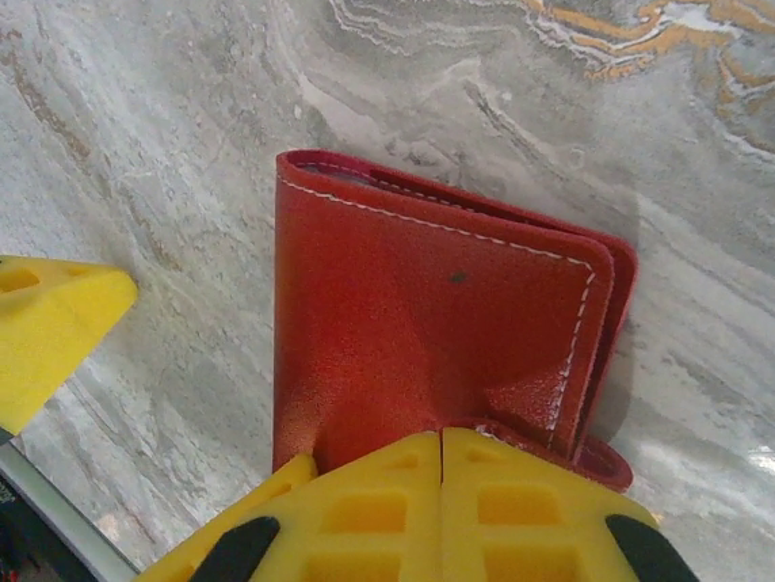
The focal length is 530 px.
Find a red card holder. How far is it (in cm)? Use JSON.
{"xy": [438, 307], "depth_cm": 9.3}
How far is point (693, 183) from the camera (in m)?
0.09
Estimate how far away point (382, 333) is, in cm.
10.0
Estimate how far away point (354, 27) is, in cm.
11.1
